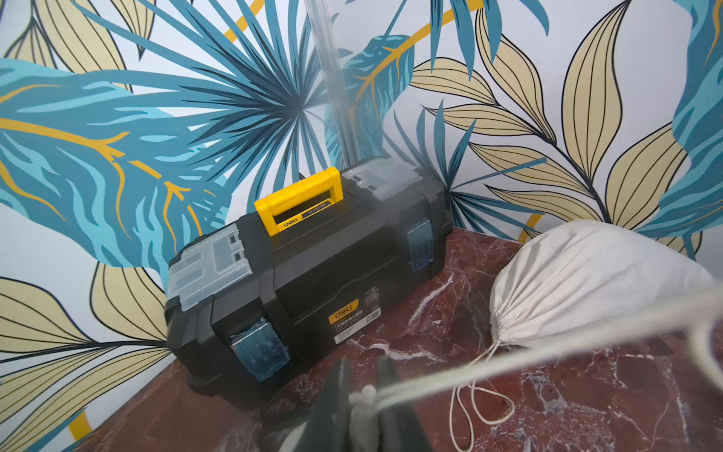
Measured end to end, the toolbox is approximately 0.39 m.
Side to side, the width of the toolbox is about 0.24 m.
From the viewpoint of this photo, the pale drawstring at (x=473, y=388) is 0.33 m away.
